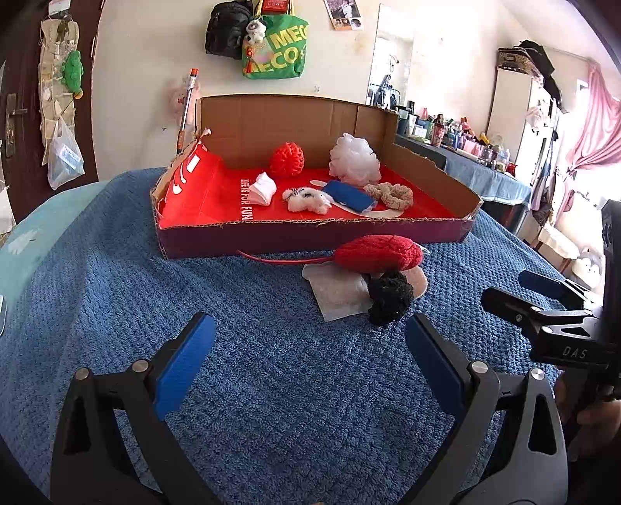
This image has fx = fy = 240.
Of the two, the beige scrunchie at pixel (390, 194) and the small white plush at pixel (308, 199), the farther is the beige scrunchie.
As the crow flies, the blue pouch at pixel (347, 195) to the red ball at pixel (287, 159) is 10.7 cm.
The camera is separated from the blue pouch at pixel (347, 195) by 31.9 cm.
Between the folded white cloth at pixel (263, 188) and the red ball at pixel (287, 159), the object deeper in the scene is the red ball.
The red ball at pixel (287, 159) measures 5.2 cm across.
Taking depth into account, the folded white cloth at pixel (263, 188) and the beige scrunchie at pixel (390, 194) are 18.1 cm apart.
